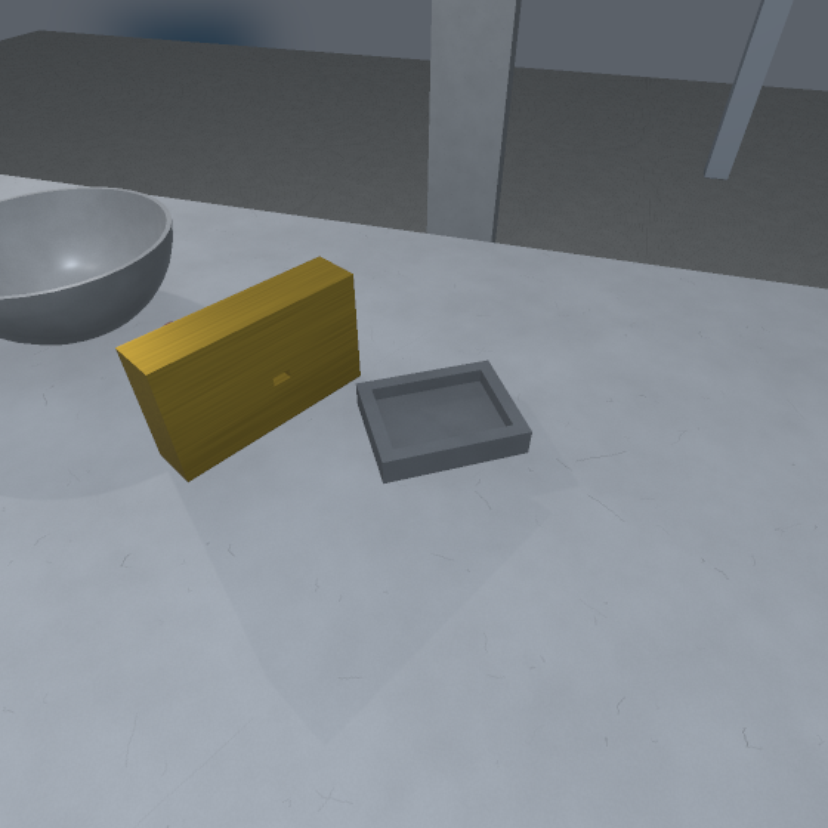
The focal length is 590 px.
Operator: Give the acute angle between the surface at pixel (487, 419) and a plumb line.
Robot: 90 degrees
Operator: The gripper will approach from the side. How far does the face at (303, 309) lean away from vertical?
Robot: 0 degrees
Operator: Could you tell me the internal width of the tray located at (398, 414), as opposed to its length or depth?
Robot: 46 mm
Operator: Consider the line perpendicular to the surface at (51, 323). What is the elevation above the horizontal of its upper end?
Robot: 24 degrees
